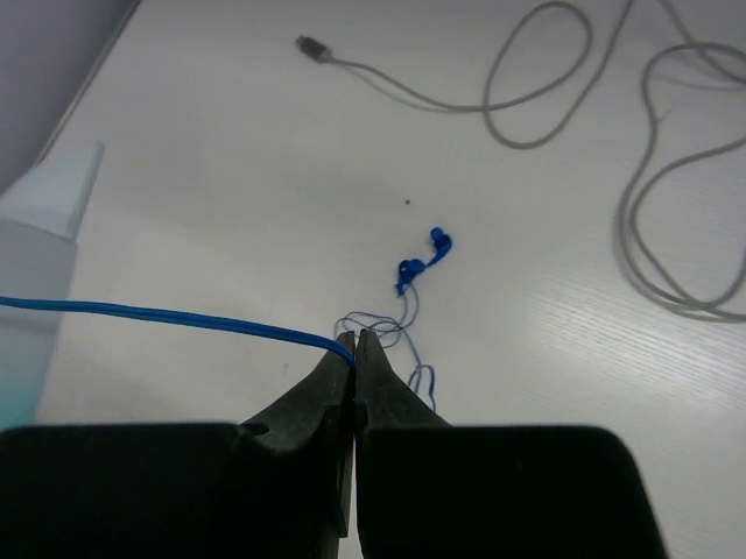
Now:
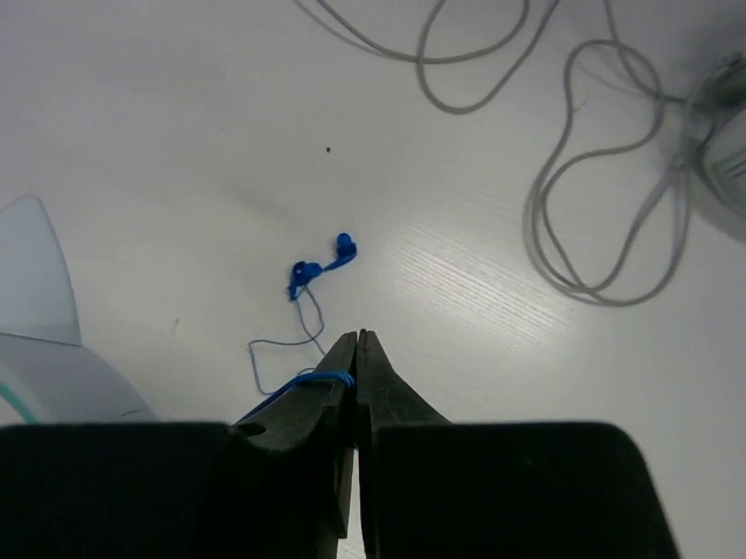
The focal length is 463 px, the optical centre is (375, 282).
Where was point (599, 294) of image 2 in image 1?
[719, 309]
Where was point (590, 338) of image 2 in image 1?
[714, 360]
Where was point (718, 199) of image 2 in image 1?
out of view
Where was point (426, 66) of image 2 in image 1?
[493, 112]
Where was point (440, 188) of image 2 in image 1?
[517, 220]
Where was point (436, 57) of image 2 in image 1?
[502, 102]
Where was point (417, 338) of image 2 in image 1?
[507, 370]
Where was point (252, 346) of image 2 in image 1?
hidden
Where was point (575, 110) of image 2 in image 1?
[659, 119]
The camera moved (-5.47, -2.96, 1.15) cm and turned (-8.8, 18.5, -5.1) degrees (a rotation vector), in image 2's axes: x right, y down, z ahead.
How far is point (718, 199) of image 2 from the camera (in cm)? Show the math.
In image 1: out of view, so can't triangulate
Depth by eye ≈ 39.9 cm
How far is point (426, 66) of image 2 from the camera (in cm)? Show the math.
In image 1: (493, 112)
Lens distortion: small
Without the rotation = (493, 112) rotated by (8.8, -18.5, 5.1) degrees = (362, 38)
Shift in x = 362 - 426 = -64 px
Pixels from centre = 362 - 375 = -13 px
Depth = (focal length · move right - pixels from centre · move ahead) / shift = (463 · (-5.47) - (-13) · 1.15) / (-64) = (-2532.61 - (-14.95)) / (-64) = -2517.66 / (-64) = 39.3 cm
